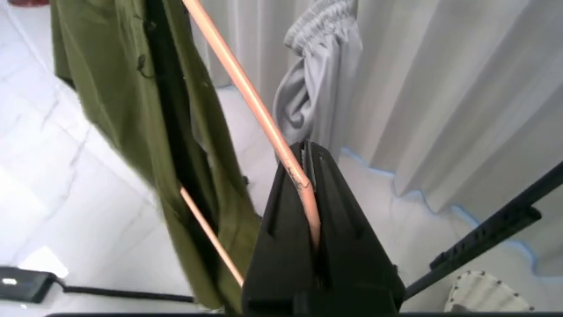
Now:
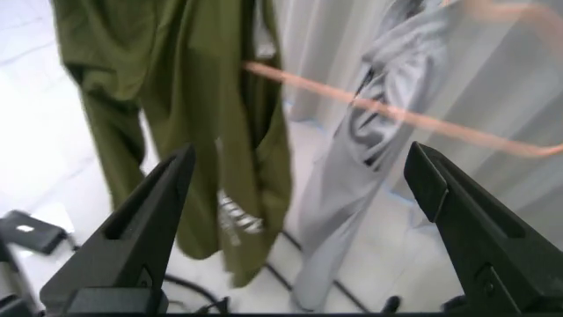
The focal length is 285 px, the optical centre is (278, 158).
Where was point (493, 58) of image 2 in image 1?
[433, 19]
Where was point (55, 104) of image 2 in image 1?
[19, 150]
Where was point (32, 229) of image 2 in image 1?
[15, 281]
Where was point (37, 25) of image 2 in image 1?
out of view
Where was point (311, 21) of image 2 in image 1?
[257, 16]
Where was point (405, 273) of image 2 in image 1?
[396, 242]
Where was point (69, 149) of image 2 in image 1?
[42, 192]
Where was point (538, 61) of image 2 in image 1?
[473, 14]
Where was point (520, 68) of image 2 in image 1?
[458, 24]
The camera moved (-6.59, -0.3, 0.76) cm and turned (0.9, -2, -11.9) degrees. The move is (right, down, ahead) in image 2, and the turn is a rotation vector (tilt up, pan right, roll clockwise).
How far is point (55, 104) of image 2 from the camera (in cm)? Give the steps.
Same point in image 1: (19, 150)
Lens distortion: small
With the camera's turn undone = (19, 150) rotated by (-0.9, 2, 11.9) degrees = (43, 104)
Parallax in x = 43 - 55 = -12 px
Pixels from centre = 43 - 278 = -235 px
Depth = (focal length · move right - pixels from centre · move ahead) / parallax = (285 · (-6.59) - (-235) · 0.76) / (-12) = (-1878.15 - (-178.6)) / (-12) = -1699.55 / (-12) = 141.6 cm
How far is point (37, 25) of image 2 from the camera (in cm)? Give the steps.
Same point in image 1: out of view, so can't triangulate
Depth ≈ 181.0 cm
